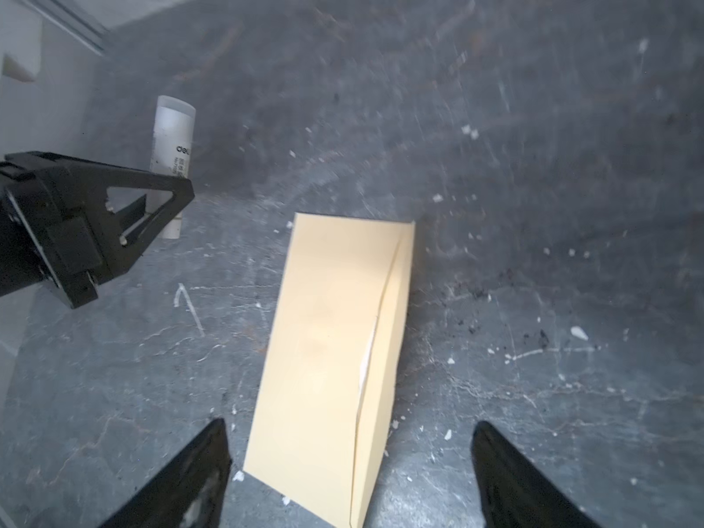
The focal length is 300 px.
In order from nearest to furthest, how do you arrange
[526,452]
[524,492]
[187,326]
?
[524,492] < [526,452] < [187,326]

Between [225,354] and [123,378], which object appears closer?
[225,354]

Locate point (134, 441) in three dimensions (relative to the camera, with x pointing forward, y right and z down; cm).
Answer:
(32.4, -23.9, 18.3)

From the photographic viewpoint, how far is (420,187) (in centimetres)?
23.6

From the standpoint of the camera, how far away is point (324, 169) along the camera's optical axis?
277mm

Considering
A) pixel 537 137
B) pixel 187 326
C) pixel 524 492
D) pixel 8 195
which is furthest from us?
pixel 187 326

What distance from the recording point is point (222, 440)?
9.4 centimetres

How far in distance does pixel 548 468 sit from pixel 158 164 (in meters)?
0.323

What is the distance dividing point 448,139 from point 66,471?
1.843 ft

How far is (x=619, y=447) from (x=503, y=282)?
10.2 cm

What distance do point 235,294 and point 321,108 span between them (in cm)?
19.3

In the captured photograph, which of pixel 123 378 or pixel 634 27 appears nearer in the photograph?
pixel 634 27

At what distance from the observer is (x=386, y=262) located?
23.7cm

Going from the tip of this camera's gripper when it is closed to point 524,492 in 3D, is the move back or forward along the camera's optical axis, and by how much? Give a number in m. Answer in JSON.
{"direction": "back", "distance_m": 0.028}

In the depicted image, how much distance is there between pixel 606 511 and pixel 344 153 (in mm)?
287

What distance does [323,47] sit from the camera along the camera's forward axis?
0.302 meters

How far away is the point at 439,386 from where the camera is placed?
20.7cm

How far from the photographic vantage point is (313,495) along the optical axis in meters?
0.230

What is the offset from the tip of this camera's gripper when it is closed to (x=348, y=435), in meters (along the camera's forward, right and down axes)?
(0.133, -0.001, 0.073)

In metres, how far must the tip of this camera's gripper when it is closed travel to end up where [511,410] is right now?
0.143

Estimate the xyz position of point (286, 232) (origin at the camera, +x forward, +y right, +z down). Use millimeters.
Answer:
(284, -63, -28)

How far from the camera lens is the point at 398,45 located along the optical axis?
0.871 ft

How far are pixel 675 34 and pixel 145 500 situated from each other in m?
0.327

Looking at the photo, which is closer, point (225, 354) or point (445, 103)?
point (445, 103)

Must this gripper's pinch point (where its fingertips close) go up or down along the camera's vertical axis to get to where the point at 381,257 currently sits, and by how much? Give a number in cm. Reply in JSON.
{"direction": "up", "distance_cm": 5.5}

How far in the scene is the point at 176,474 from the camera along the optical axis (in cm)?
7.1

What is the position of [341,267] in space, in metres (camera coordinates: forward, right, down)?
(0.253, -0.009, 0.003)
